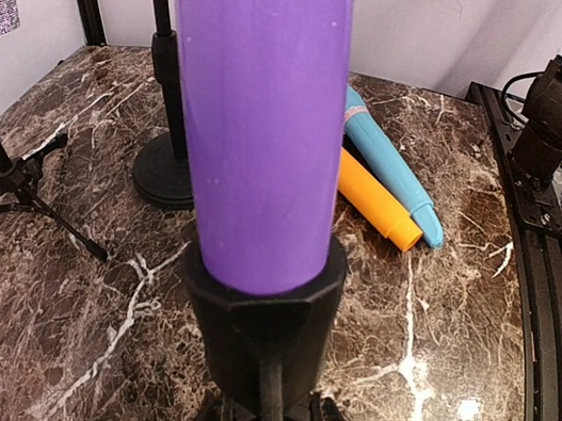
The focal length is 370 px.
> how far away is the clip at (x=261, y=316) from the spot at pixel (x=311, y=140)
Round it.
4 cm
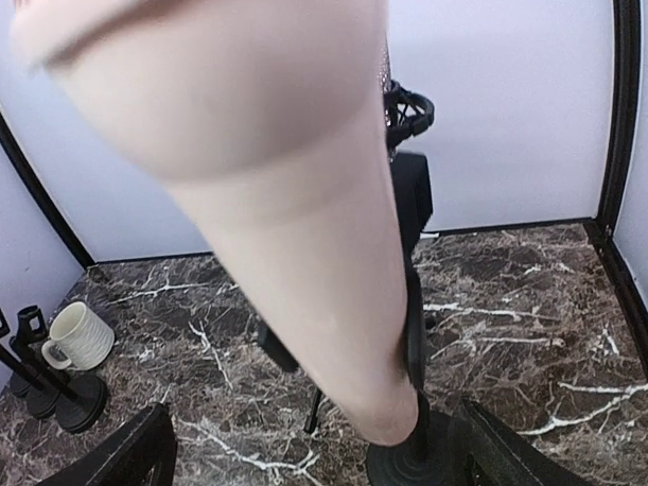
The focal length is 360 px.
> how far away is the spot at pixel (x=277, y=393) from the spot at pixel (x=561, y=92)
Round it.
56 cm
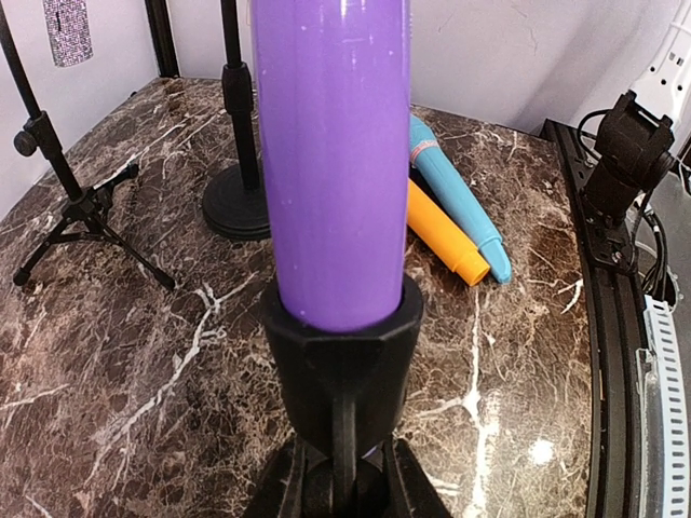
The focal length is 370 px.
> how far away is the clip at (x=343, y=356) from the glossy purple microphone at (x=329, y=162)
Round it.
4 cm
